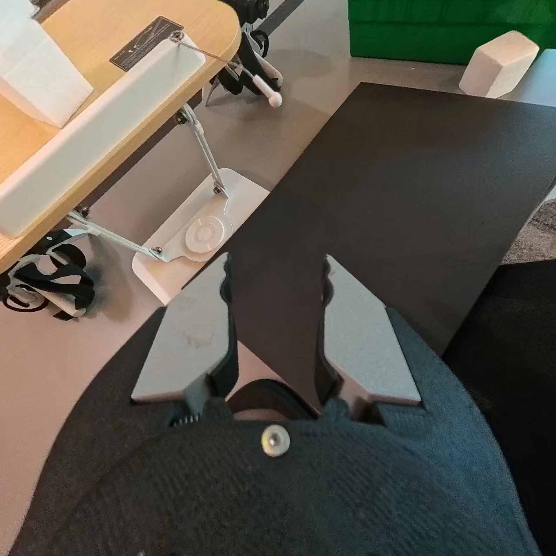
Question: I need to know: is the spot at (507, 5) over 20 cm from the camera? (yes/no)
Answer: yes

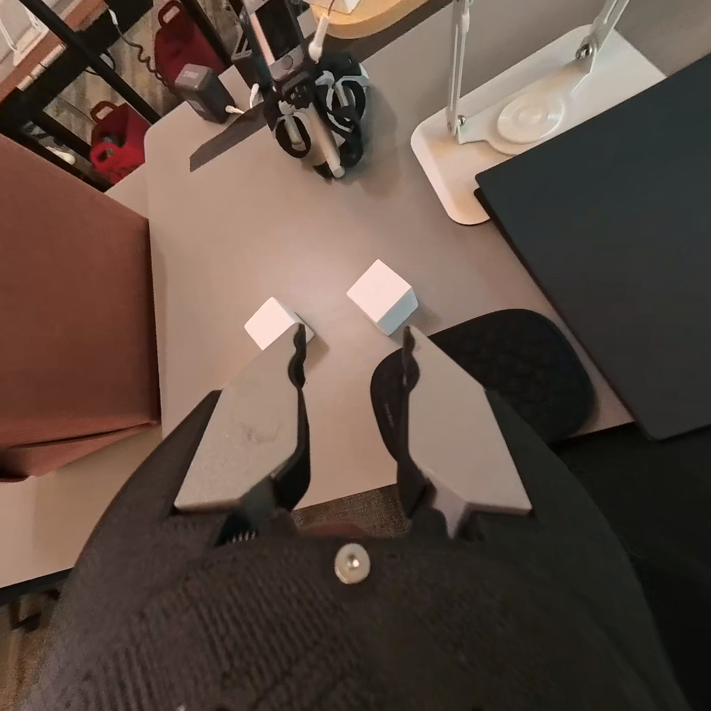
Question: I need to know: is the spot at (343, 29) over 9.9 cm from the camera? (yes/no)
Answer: yes

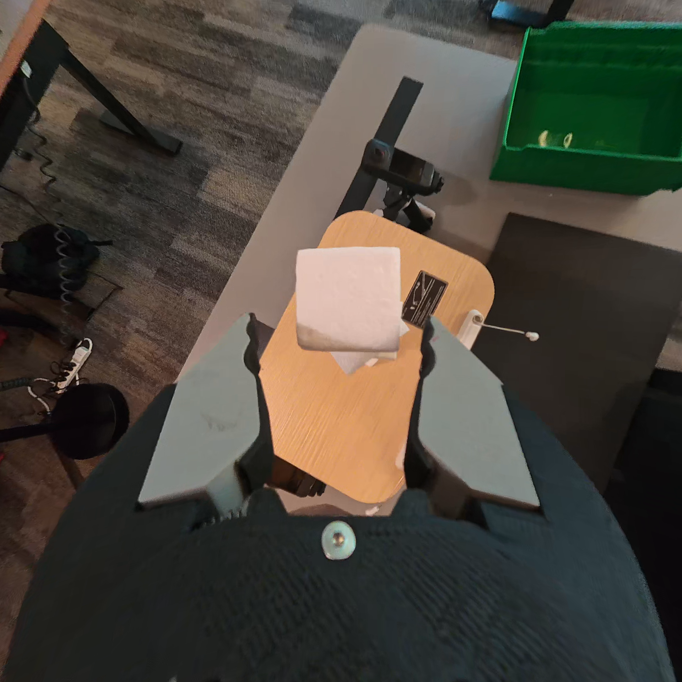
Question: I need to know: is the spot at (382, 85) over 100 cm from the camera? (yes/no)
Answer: no

